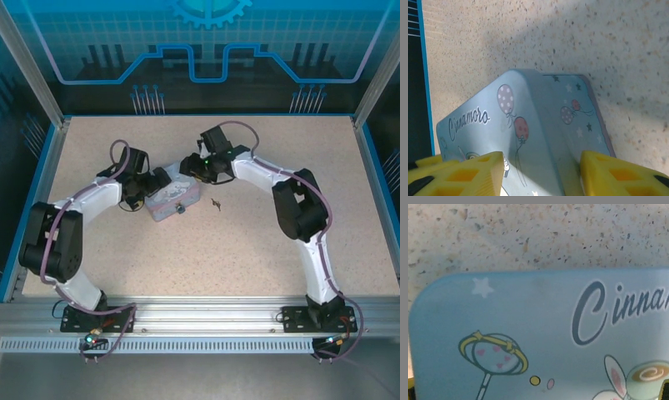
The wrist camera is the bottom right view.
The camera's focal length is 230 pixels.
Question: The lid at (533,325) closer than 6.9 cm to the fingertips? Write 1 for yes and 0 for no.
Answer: 1

